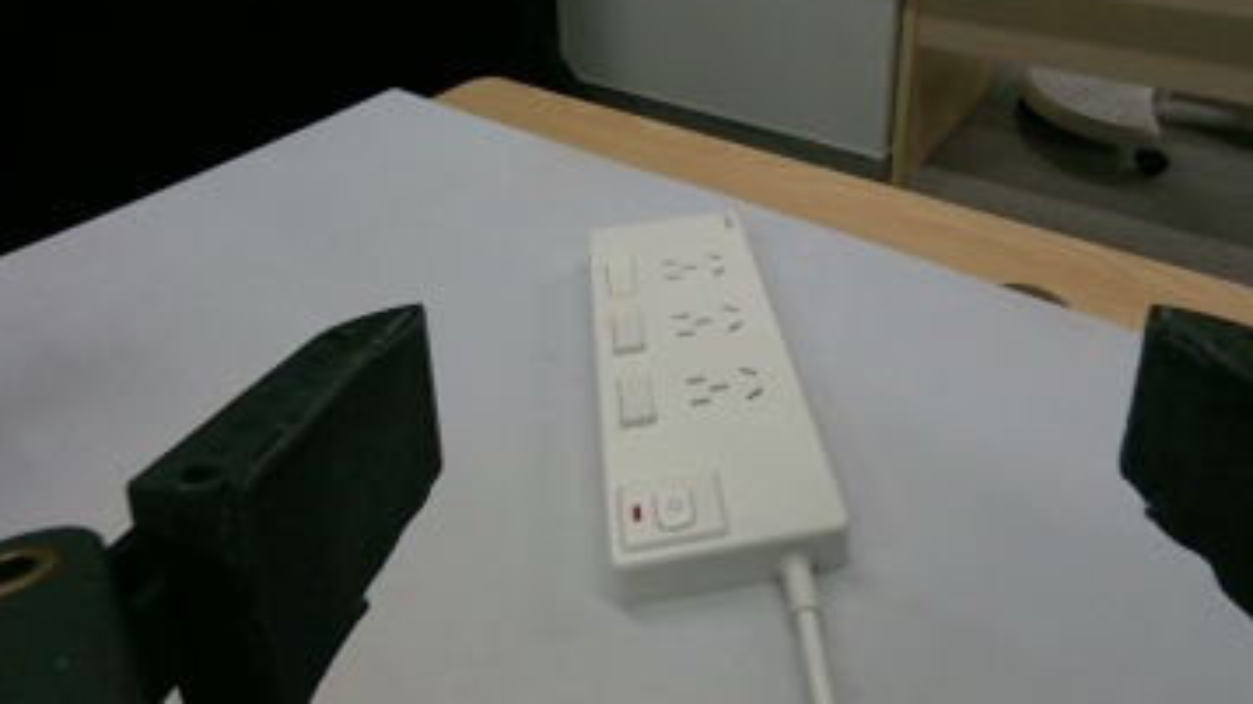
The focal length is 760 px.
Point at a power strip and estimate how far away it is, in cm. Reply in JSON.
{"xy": [722, 492], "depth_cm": 28.2}
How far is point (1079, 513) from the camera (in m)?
0.293
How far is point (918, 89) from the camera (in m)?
1.570
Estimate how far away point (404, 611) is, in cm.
27.7
